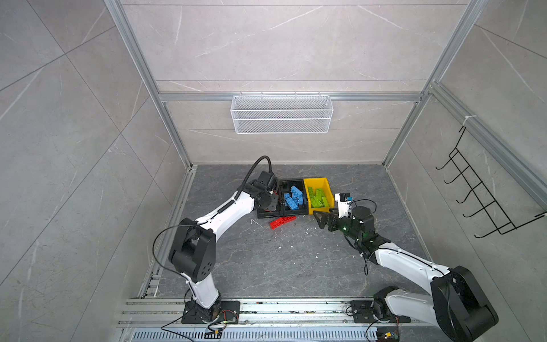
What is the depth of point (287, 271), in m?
0.845
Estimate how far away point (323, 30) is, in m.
0.754
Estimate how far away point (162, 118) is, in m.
0.999
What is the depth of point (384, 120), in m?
1.055
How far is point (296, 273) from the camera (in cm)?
84.3
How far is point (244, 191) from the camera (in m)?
0.634
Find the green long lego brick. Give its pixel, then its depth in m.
(318, 193), 1.051 m
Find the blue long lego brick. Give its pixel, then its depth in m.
(294, 206), 0.997 m
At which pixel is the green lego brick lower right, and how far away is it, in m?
(325, 202), 1.019 m
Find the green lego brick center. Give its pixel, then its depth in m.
(316, 202), 1.034 m
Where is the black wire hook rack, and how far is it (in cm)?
(502, 223), 59.4 cm
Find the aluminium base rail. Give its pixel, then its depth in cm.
(141, 320), 73.5 cm
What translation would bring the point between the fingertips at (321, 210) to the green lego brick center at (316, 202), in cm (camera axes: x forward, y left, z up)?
17.8, -1.3, 1.5
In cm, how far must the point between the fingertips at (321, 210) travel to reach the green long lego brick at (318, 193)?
20.7
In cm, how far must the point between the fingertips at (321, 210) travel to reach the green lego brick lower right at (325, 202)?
17.3
